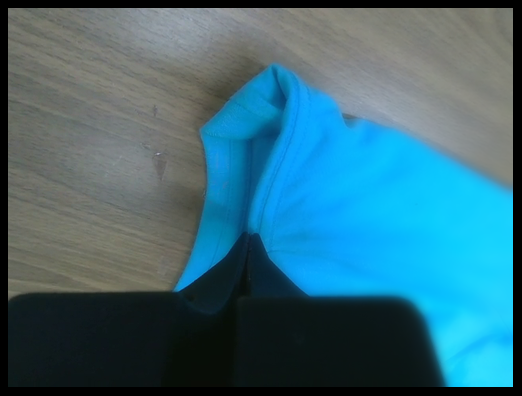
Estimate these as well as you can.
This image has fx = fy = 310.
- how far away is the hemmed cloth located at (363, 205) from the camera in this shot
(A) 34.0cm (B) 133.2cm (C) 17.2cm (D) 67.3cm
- C
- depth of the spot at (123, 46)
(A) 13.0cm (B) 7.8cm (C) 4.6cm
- A
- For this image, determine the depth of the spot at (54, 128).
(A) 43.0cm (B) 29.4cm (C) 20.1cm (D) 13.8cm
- D
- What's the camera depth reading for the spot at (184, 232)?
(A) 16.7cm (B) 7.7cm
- A
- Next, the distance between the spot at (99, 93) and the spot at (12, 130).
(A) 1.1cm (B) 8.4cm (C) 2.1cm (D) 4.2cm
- D
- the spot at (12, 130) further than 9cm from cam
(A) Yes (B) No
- A
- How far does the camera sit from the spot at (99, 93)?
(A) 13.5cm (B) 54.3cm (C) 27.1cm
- A
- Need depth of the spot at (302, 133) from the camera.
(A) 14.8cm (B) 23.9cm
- A
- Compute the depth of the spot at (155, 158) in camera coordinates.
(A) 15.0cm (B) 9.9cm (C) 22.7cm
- A
